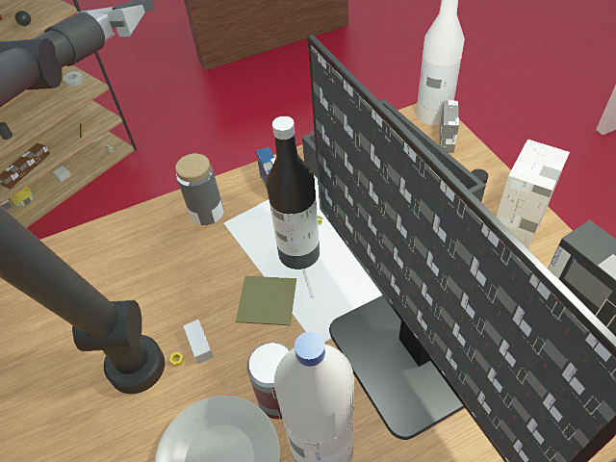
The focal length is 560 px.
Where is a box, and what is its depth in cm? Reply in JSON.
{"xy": [530, 190], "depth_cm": 86.9}
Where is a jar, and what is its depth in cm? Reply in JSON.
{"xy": [199, 189], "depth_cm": 98.4}
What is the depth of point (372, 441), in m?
0.792
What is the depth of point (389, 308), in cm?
91.4
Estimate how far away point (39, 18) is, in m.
1.770
